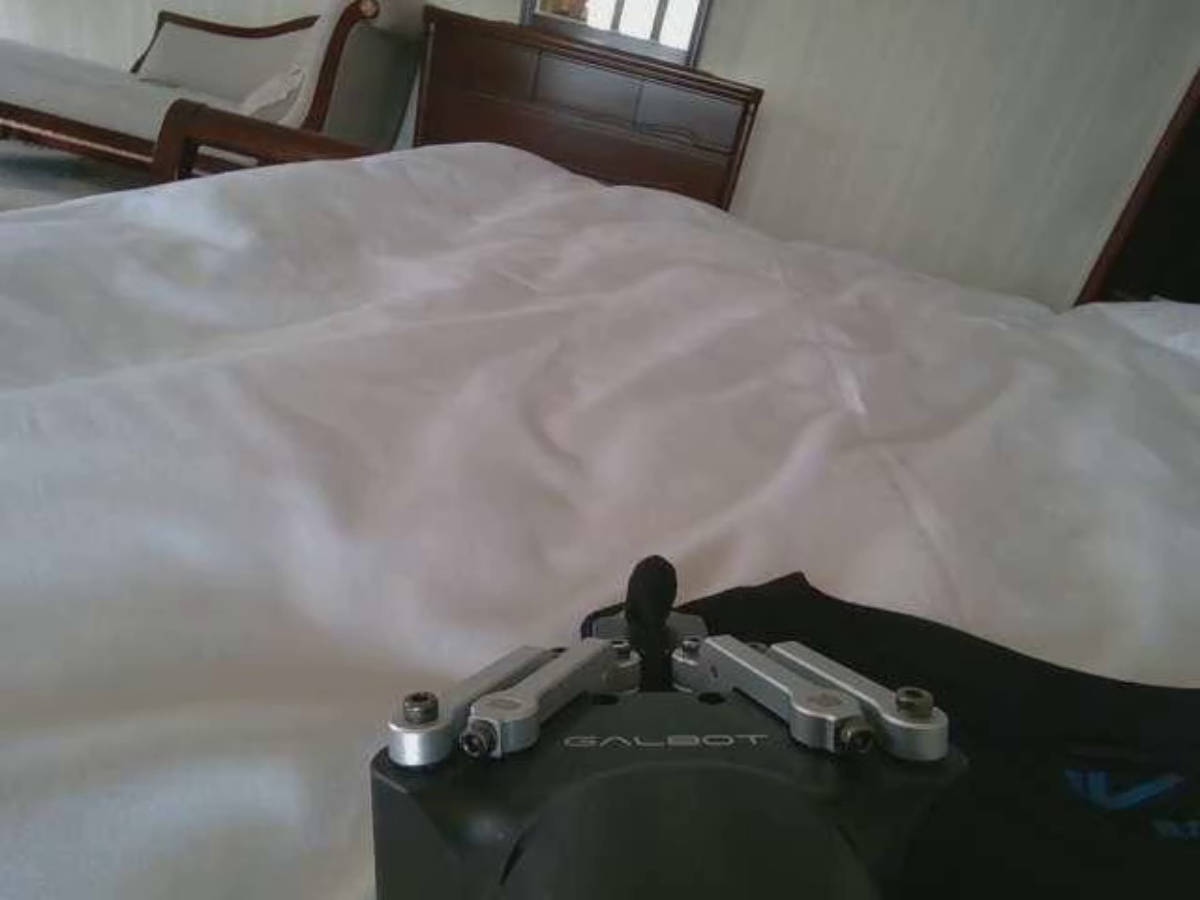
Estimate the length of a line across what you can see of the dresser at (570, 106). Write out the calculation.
Physical size ≈ 113.2 cm
Endpoints: (425, 76), (746, 144)
Size in the image = √((746 − 425)² + (144 − 76)²) = 328 px
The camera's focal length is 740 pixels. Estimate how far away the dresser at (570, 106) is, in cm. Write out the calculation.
Depth = focal length × physical size ÷ size in the image = 740 × 113.2 ÷ 328 = 255.4 cm
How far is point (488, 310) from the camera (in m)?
0.447
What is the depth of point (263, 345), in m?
0.318
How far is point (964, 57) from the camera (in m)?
2.779
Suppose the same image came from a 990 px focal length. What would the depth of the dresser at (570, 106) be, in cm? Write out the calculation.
Depth = focal length × physical size ÷ size in the image = 990 × 113.2 ÷ 328 = 341.7 cm
